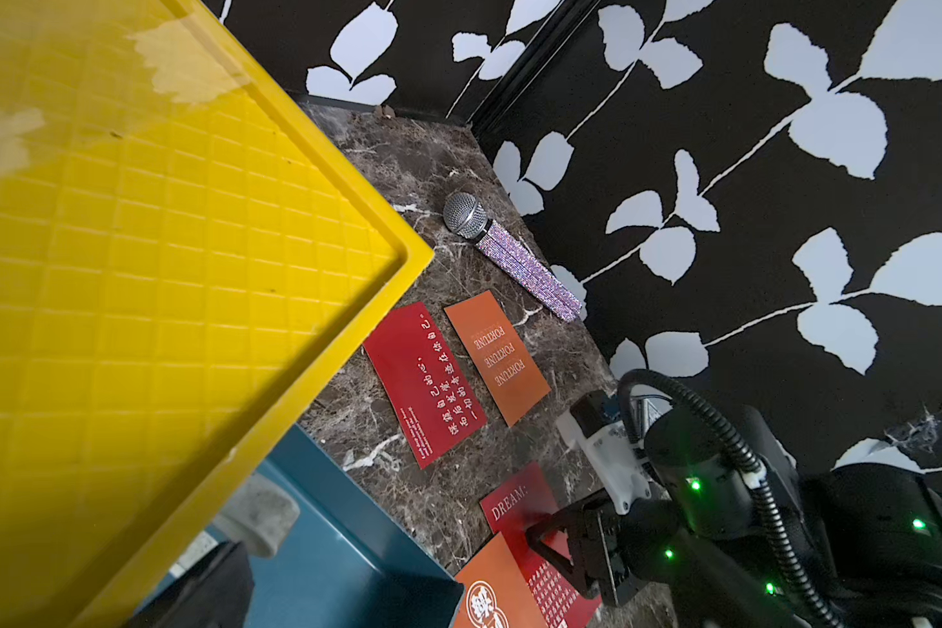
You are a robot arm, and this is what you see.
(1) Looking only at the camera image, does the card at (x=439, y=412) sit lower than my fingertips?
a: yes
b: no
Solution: b: no
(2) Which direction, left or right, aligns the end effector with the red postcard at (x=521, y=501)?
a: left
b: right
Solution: b: right
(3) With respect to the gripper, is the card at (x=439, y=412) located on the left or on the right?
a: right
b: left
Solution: b: left
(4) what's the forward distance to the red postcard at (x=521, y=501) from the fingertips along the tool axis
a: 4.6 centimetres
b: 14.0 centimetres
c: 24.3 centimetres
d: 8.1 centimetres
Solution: c: 24.3 centimetres
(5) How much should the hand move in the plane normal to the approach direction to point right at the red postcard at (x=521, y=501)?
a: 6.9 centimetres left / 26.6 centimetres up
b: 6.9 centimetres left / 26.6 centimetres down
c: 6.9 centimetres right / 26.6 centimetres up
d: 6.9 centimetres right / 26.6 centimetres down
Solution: d: 6.9 centimetres right / 26.6 centimetres down
